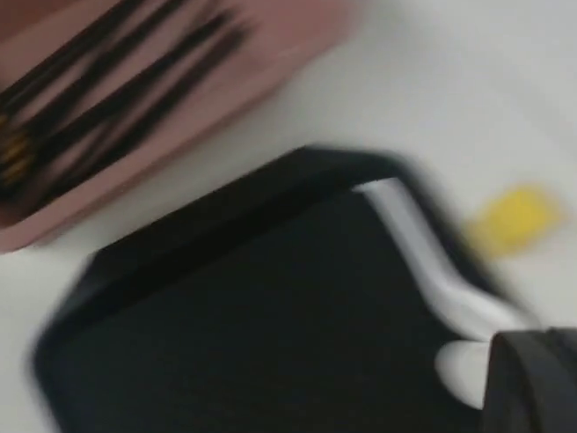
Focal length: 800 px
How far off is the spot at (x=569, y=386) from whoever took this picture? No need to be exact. approx. 10 cm
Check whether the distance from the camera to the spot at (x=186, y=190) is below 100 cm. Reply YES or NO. YES
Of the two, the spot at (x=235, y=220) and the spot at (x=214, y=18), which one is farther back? the spot at (x=214, y=18)
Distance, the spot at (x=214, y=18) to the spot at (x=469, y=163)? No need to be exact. approx. 24 cm
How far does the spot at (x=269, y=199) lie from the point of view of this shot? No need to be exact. approx. 59 cm
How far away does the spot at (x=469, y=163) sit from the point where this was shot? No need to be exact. approx. 64 cm
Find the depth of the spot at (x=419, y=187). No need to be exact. approx. 61 cm
